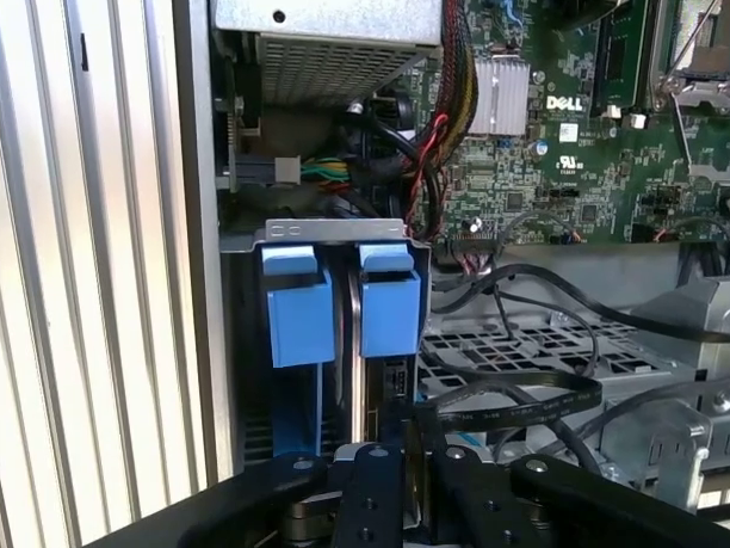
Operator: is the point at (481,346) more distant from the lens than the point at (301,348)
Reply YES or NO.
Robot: YES
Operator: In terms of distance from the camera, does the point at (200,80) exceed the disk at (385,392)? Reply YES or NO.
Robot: NO
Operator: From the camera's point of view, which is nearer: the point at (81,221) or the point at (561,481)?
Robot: the point at (561,481)
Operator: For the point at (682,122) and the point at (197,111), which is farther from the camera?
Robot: the point at (682,122)
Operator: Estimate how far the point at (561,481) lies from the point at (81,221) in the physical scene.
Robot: 0.287 m
